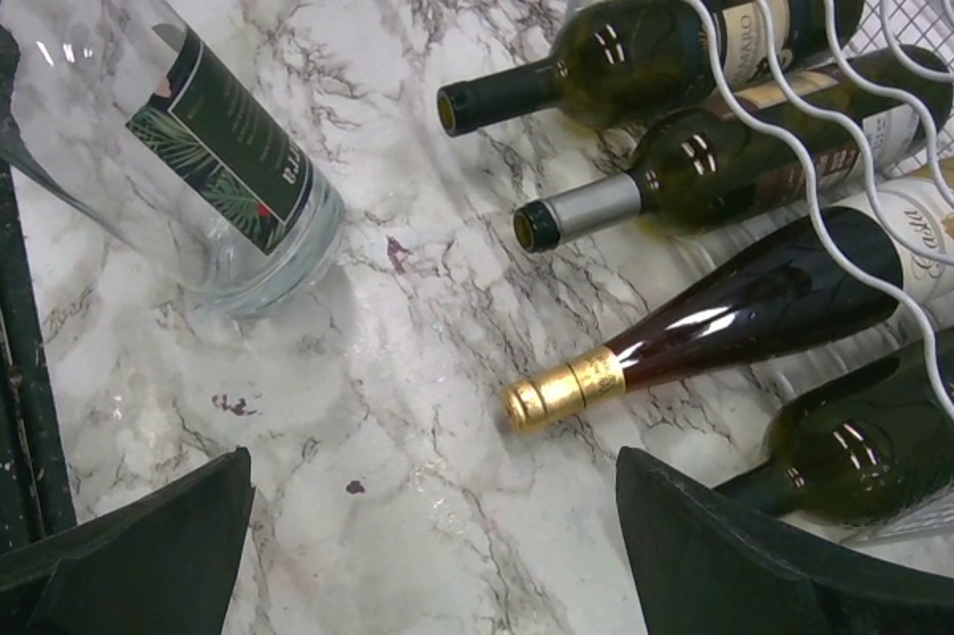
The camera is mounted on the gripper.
Which direction in the image should the wine bottle @ 229,157 move to be in line with the gripper? Say right or left.
right
What horizontal direction, left or right, takes the wine bottle @ 229,157 to the gold cap @ 561,391 in this picture?
right
On screen, relative to the wine bottle @ 229,157, is the gold cap @ 561,391 up or down?
down
Would 6 cm of travel straight ahead put the fingertips further forward than the gold cap @ 561,391?
nope
Would moving the gripper ahead by 10 cm carry its fingertips past the wine bottle @ 229,157?
nope
